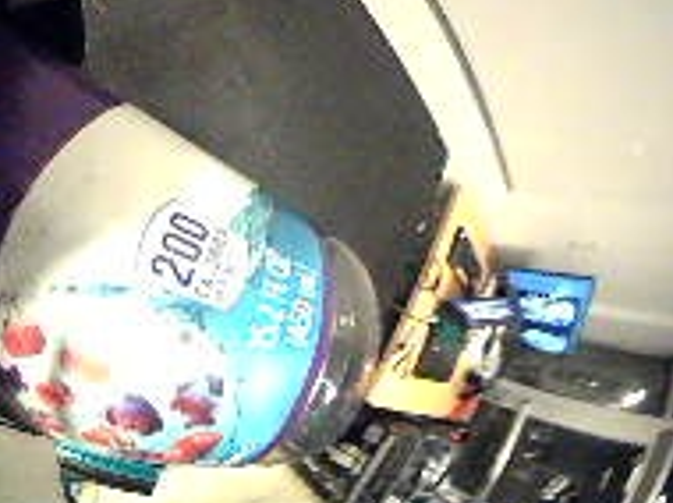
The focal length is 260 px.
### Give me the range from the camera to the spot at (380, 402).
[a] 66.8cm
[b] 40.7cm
a

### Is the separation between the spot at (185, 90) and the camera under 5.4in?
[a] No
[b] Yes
a

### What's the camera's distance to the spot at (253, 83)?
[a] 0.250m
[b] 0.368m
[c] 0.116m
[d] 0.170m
b

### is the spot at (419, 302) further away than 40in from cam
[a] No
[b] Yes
a

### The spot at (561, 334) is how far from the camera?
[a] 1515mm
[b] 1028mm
b

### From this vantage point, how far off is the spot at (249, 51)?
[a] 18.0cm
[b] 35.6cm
b

